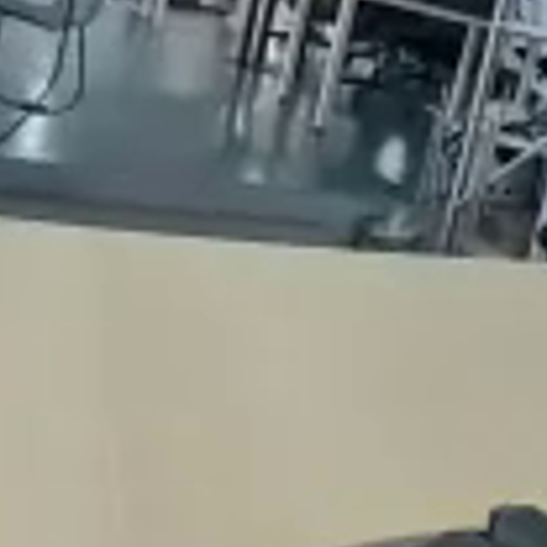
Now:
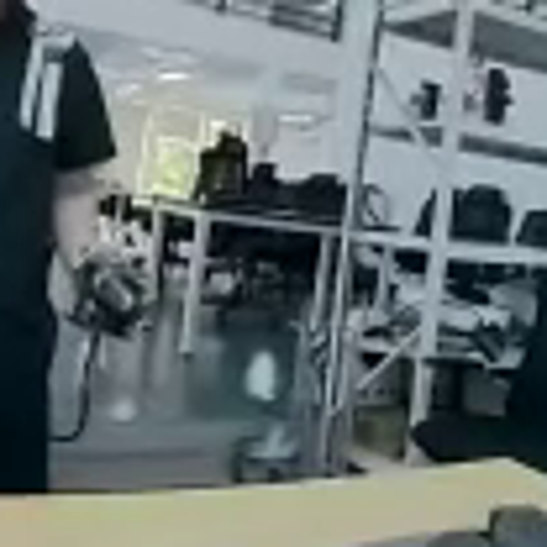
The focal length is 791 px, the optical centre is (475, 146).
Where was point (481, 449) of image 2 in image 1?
out of view
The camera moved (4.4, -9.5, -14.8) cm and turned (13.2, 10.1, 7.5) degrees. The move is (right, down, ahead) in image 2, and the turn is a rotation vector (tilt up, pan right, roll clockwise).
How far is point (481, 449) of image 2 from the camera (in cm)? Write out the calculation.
Match in image 1: out of view, so can't triangulate
Estimated depth ~ 208.0 cm
